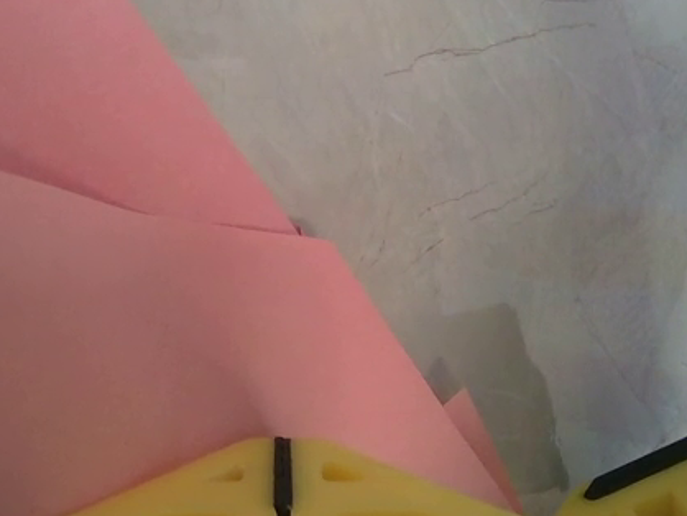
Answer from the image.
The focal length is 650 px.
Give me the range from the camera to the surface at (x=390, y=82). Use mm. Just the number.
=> 112
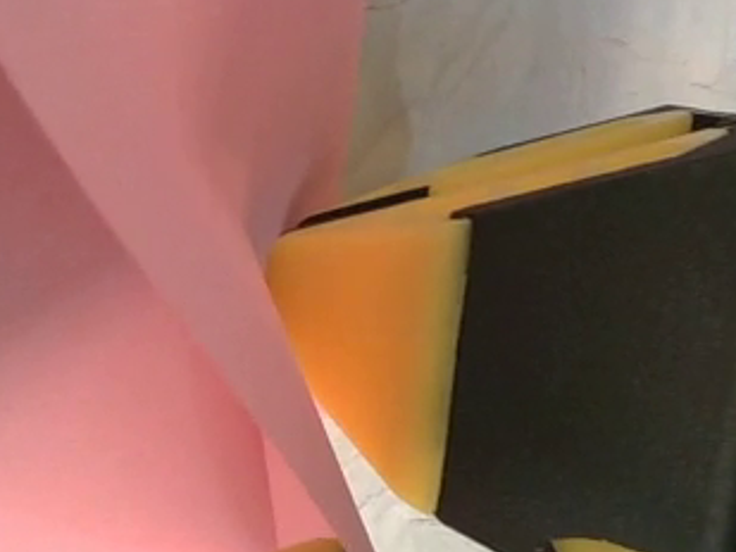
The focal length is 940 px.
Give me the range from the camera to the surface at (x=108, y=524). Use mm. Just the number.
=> 135
